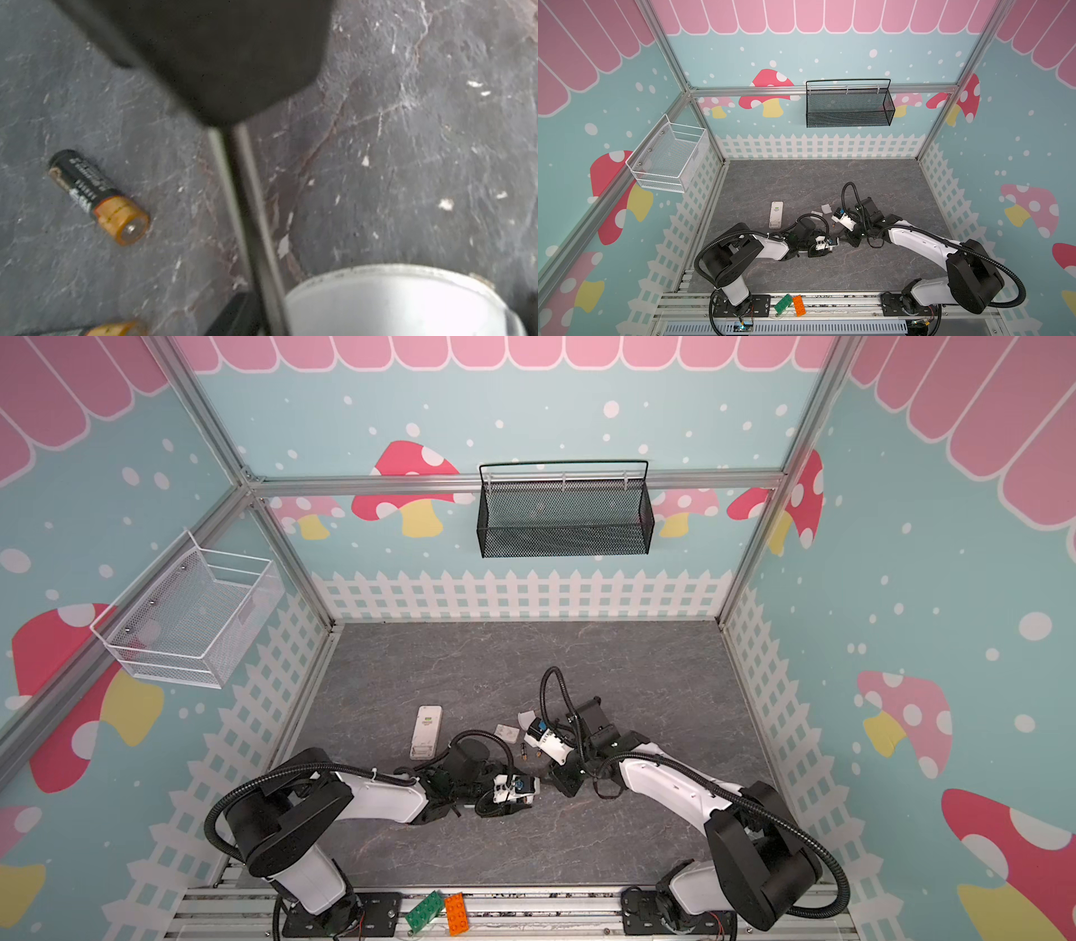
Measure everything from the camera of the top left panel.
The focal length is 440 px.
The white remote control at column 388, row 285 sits 9.7 cm from the camera.
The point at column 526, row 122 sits 10.2 cm from the camera.
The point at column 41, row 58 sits 21.1 cm from the camera.
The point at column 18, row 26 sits 22.6 cm from the camera.
